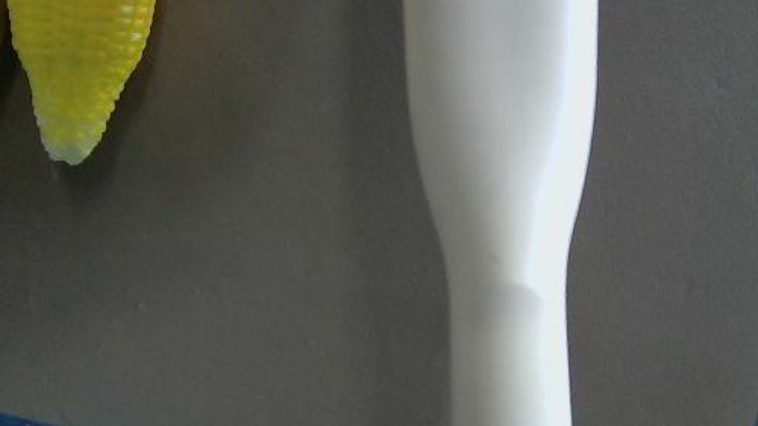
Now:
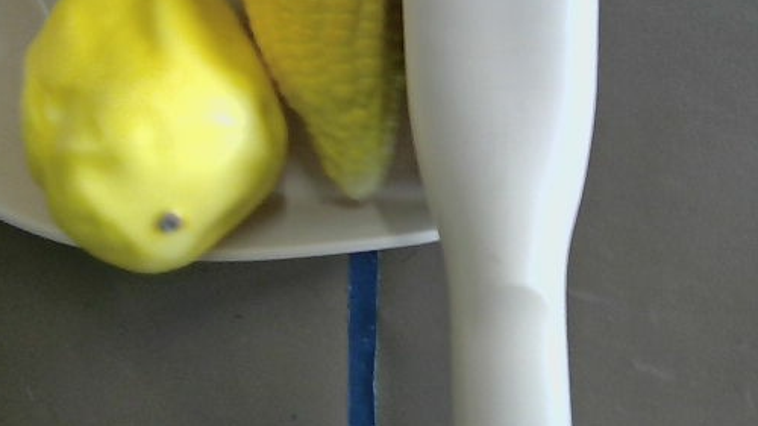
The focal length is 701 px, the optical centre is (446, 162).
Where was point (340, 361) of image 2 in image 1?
out of view
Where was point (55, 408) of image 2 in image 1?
out of view
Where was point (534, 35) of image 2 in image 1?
moved
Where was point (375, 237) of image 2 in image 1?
out of view
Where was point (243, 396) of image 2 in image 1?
out of view
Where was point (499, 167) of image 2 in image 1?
moved
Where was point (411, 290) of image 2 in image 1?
out of view
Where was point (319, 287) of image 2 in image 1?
out of view
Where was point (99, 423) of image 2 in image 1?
out of view
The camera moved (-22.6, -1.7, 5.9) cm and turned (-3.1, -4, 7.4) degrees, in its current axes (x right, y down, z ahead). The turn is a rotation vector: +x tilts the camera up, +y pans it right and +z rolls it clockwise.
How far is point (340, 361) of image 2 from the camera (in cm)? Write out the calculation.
Match in image 1: out of view, so can't triangulate
Estimated depth ≈ 23.8 cm
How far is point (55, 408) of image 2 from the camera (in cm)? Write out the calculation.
Match in image 1: out of view, so can't triangulate
Estimated depth ≈ 25.8 cm
